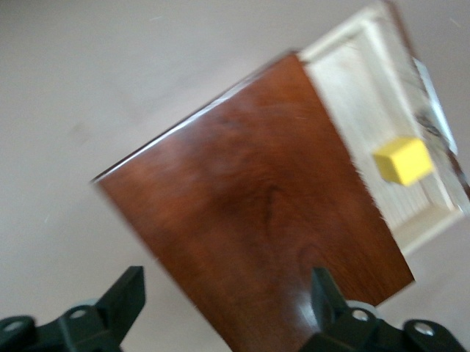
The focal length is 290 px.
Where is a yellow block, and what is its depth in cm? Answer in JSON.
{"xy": [403, 160], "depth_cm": 39.3}
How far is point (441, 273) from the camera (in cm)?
63.7
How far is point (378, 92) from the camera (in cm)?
40.7
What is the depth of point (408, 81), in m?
0.362
